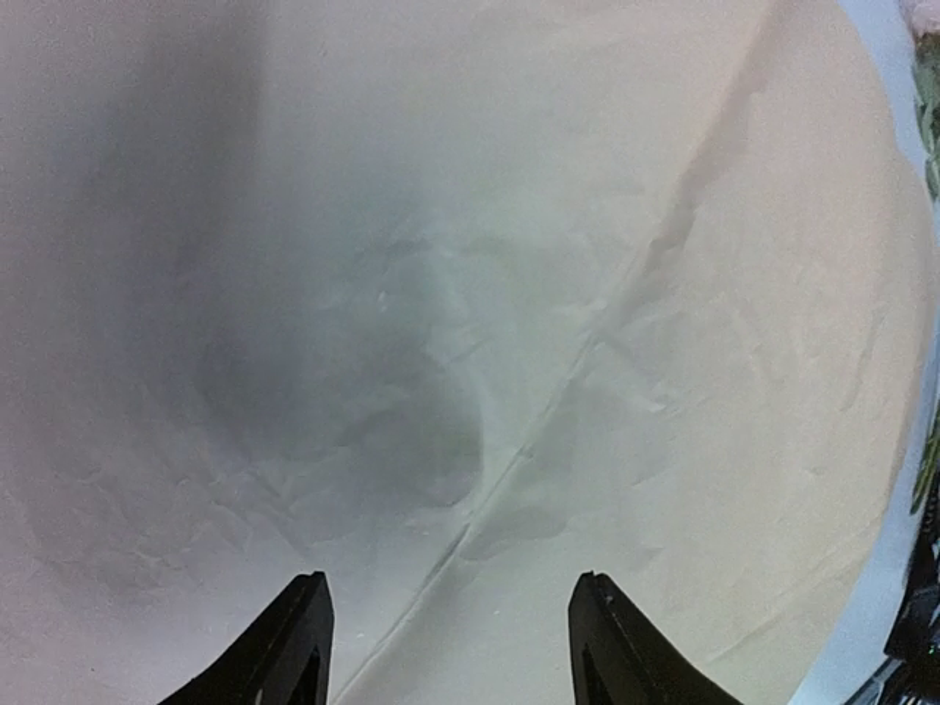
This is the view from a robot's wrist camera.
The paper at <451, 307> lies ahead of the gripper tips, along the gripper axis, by 2.2 inches.
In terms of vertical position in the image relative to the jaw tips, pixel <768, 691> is further down.
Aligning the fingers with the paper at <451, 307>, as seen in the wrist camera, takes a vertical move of 1.6 inches up.
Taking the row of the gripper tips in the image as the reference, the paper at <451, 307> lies above it.
